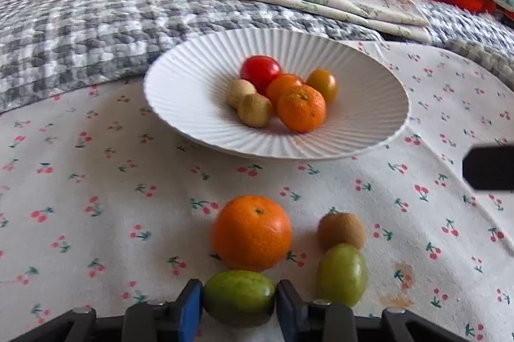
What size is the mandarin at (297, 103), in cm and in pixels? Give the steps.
Actual size ≈ 3.7 cm
Edge pixels: (287, 89), (317, 128)
Apparent size = √((317 − 287)² + (128 − 89)²) = 49 px
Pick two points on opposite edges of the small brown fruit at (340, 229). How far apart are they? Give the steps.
Actual size ≈ 2.9 cm
Edge pixels: (316, 231), (365, 229)
Apparent size = √((365 − 316)² + (231 − 229)²) = 49 px
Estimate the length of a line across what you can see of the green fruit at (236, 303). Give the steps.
Actual size ≈ 2.5 cm
Edge pixels: (234, 326), (241, 270)
Apparent size = √((241 − 234)² + (326 − 270)²) = 56 px
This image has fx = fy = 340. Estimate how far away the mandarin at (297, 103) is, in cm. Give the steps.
Depth = focal length × actual size ÷ apparent size = 340 × 3.7 ÷ 49 = 25.7 cm
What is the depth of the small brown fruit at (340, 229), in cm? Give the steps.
Depth = focal length × actual size ÷ apparent size = 340 × 2.9 ÷ 49 = 20.1 cm
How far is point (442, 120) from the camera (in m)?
0.300
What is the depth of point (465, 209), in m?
0.222
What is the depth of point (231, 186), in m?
0.233
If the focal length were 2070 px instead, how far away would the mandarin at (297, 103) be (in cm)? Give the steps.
Depth = focal length × actual size ÷ apparent size = 2070 × 3.7 ÷ 49 = 156.3 cm
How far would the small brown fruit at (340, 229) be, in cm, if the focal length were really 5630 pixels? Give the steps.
Depth = focal length × actual size ÷ apparent size = 5630 × 2.9 ÷ 49 = 333.2 cm
